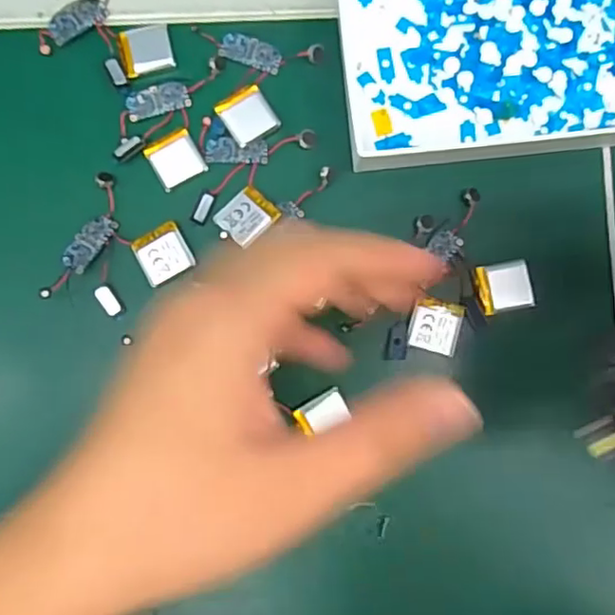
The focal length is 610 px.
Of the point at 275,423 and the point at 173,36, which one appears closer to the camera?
the point at 275,423

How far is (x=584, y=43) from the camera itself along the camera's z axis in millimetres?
276

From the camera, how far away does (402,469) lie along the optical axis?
0.521 feet

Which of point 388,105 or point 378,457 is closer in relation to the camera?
point 378,457

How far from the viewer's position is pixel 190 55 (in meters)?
0.279

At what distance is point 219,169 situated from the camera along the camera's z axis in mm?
275

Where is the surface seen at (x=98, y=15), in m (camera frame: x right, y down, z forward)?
(-0.096, -0.133, 0.281)

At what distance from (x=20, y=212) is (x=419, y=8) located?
0.263 meters

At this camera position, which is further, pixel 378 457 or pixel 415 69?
pixel 415 69

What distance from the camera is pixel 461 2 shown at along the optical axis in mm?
278

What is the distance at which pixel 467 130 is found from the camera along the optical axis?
0.905ft

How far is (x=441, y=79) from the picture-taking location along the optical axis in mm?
277

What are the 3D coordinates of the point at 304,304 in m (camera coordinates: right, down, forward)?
(-0.001, -0.001, 0.175)

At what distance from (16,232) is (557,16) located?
32.8 centimetres

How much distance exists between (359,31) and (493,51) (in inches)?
2.38

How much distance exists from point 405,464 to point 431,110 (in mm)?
179

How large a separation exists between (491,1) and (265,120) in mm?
116

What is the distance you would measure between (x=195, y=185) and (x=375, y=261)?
11.8cm

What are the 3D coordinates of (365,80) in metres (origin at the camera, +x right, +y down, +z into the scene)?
(0.026, -0.103, 0.278)

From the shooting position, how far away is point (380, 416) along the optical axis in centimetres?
16.1

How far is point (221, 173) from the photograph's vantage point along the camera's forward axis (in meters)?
0.275
